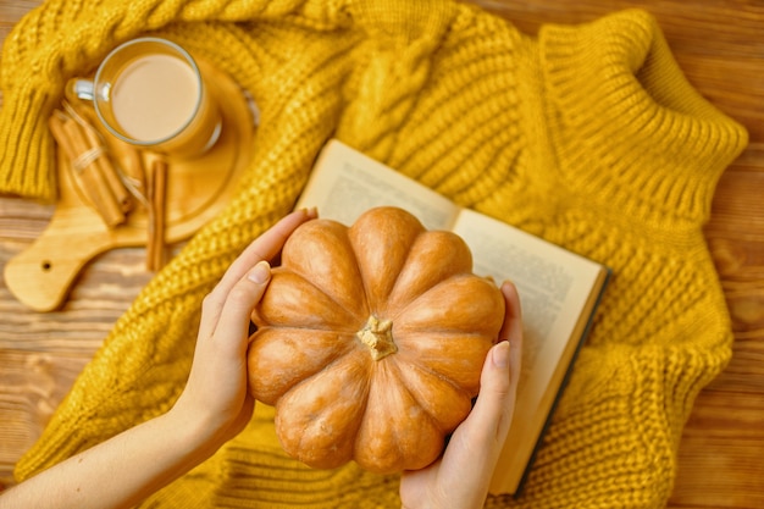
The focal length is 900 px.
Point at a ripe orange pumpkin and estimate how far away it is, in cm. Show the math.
Position in the image: (372, 342)
Opposite edges: (321, 466), (416, 220)
Size in the image = √((416 − 321)² + (466 − 220)²) = 264 px
Actual size ≈ 17.1 cm
Depth = focal length × actual size ÷ size in the image = 900 × 17.1 ÷ 264 = 58.3 cm
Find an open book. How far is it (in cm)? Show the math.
Position in the image: (497, 258)
Opposite edges: (336, 140), (568, 372)
Size in the image = √((568 − 336)² + (372 − 140)²) = 328 px
Actual size ≈ 26.5 cm
Depth = focal length × actual size ÷ size in the image = 900 × 26.5 ÷ 328 = 72.7 cm
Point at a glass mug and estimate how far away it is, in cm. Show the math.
Position in the image: (154, 98)
Opposite edges: (99, 66), (219, 136)
Size in the image = √((219 − 99)² + (136 − 66)²) = 139 px
Actual size ≈ 10.9 cm
Depth = focal length × actual size ÷ size in the image = 900 × 10.9 ÷ 139 = 70.6 cm
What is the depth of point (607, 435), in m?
0.71
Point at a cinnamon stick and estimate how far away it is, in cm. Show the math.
Position in the image: (86, 173)
Opposite edges: (54, 111), (116, 225)
Size in the image = √((116 − 54)² + (225 − 111)²) = 130 px
Actual size ≈ 10.5 cm
Depth = focal length × actual size ÷ size in the image = 900 × 10.5 ÷ 130 = 72.7 cm
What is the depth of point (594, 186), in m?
0.75
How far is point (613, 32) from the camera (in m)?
0.72
